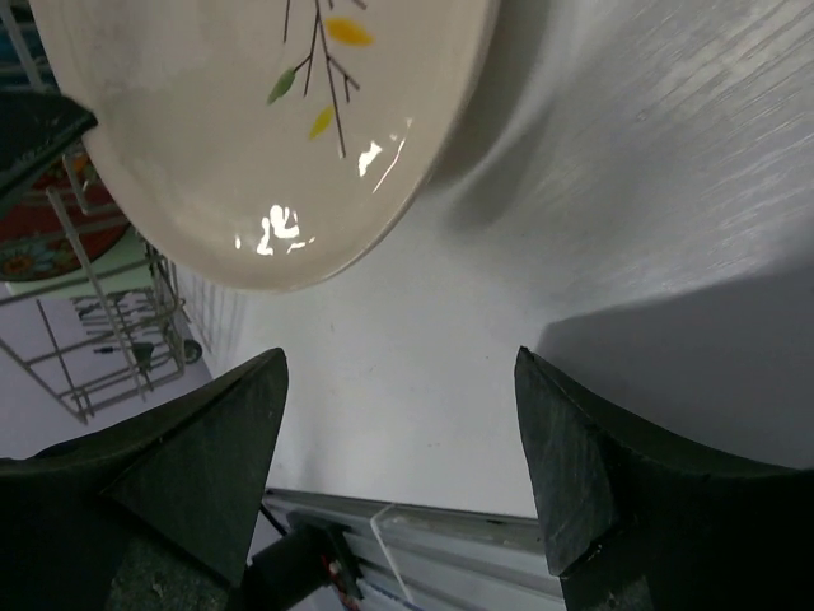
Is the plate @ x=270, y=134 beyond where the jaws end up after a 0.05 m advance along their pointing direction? yes
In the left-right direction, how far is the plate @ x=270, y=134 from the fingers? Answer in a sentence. Centering the tool tip on the plate @ x=270, y=134 calls for a sideways translation of 0.045 m left.
